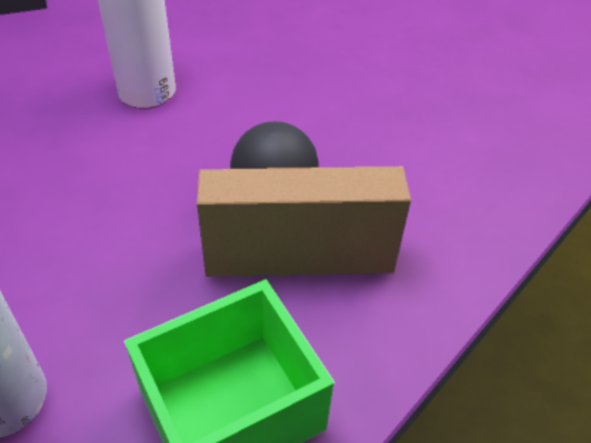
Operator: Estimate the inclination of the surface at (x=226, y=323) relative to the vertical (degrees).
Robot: 0
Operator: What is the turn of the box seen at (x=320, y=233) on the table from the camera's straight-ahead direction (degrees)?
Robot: 85
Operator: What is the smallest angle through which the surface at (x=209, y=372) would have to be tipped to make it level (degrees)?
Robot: 1
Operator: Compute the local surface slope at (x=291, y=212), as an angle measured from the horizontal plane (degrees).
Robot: 90
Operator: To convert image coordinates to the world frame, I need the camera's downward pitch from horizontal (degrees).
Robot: 48
